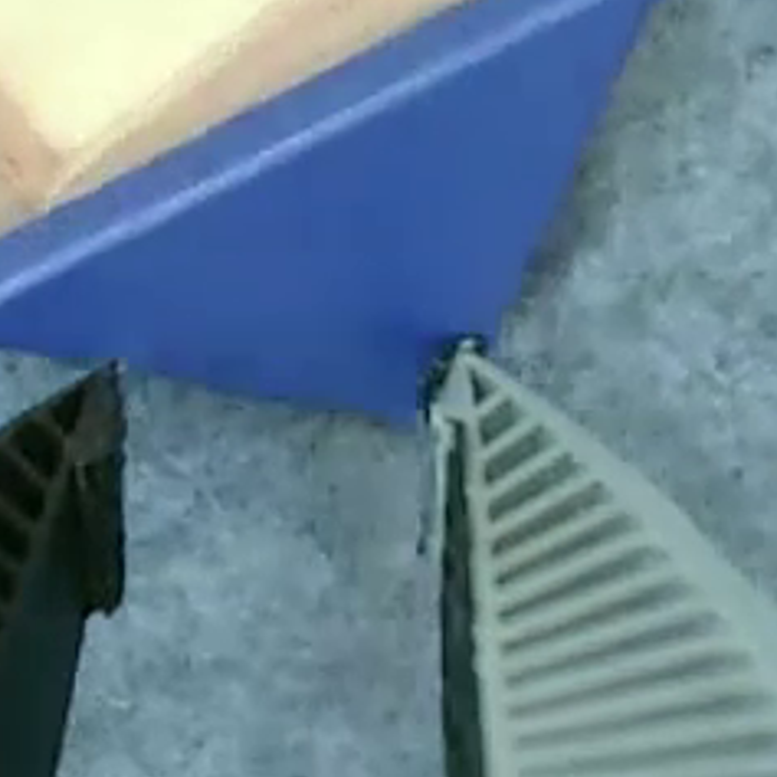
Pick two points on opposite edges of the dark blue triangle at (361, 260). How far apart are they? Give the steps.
Actual size ≈ 2.8 cm
Edges: (277, 97), (421, 376)
Size in the image = √((421 - 277)² + (376 - 97)²) = 314 px
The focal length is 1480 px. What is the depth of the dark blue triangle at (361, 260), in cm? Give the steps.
Depth = focal length · actual size / size in the image = 1480 · 2.8 / 314 = 13.2 cm
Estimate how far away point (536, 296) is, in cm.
13.7
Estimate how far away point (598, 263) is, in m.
0.135
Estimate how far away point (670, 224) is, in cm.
13.4
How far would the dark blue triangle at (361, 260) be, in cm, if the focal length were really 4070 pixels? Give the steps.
Depth = focal length · actual size / size in the image = 4070 · 2.8 / 314 = 36.3 cm
